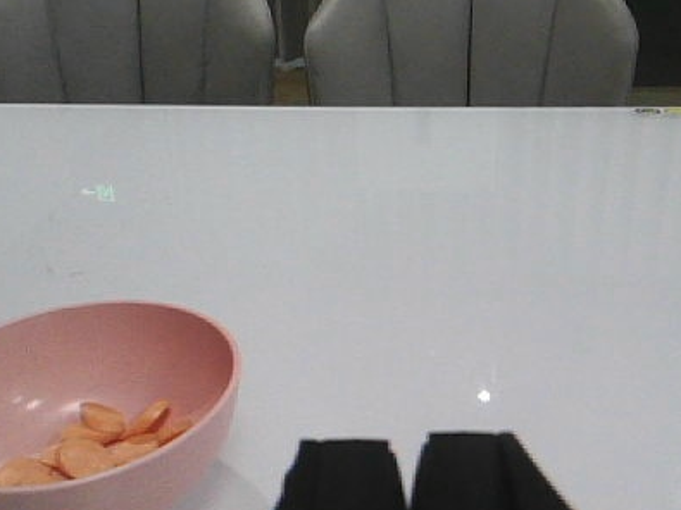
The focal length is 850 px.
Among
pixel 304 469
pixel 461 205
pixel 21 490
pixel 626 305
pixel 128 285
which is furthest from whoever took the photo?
pixel 461 205

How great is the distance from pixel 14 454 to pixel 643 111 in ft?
2.302

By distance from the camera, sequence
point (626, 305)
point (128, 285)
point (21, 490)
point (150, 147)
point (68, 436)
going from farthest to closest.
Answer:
1. point (150, 147)
2. point (128, 285)
3. point (626, 305)
4. point (68, 436)
5. point (21, 490)

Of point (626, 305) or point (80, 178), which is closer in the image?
point (626, 305)

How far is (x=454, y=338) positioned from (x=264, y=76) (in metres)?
0.874

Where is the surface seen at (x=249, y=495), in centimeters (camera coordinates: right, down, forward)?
(-3.9, 10.4, 36.9)

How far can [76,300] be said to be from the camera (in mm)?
539

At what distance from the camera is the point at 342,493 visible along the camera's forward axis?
10.0 cm

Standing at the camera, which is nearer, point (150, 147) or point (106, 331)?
point (106, 331)

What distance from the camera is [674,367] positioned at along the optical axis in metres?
0.444

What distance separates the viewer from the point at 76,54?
1.388m

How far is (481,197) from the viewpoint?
66.8 centimetres

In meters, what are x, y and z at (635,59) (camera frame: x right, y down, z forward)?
(0.402, -0.267, 1.146)

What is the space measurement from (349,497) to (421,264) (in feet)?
1.543

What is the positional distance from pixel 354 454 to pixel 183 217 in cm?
56.1

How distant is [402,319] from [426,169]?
257mm

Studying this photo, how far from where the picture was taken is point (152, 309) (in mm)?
401

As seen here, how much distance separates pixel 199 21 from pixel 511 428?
3.556ft

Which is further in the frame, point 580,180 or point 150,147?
point 150,147

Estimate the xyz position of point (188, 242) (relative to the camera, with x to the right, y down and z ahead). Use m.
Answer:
(-0.108, -0.009, 0.614)

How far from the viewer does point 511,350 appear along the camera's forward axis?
465 millimetres

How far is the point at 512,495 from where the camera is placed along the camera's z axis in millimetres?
96

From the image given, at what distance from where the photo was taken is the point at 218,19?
1.311 metres
